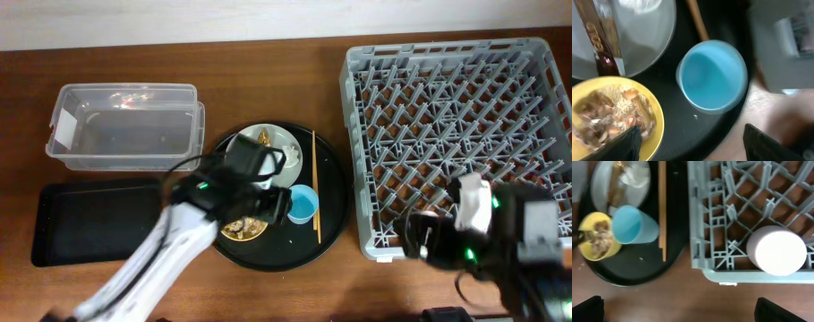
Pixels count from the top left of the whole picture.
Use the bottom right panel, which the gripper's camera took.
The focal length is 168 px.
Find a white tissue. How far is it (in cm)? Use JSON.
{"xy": [636, 170], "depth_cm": 38.8}
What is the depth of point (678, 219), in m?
0.376
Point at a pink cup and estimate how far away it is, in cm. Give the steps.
Pixel: (775, 249)
Edges: (764, 271), (789, 230)
Size in the image = √((789 − 764)² + (271 − 230)²) = 48 px
Real size ≈ 5.8 cm
Depth = focal length × real size ÷ size in the image = 168 × 5.8 ÷ 48 = 20.3 cm
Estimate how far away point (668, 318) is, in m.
0.372
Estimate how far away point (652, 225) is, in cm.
35.8
